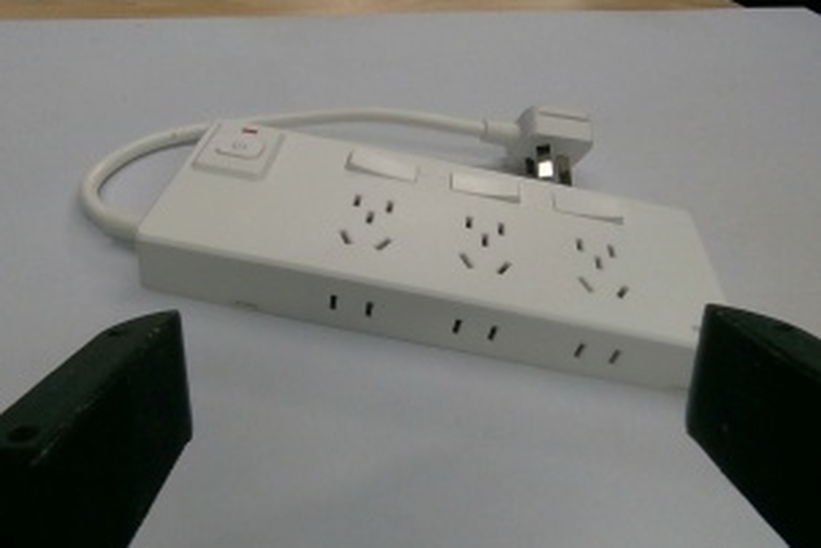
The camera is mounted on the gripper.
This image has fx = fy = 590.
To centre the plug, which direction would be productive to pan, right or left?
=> right
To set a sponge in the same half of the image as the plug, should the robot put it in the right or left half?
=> right
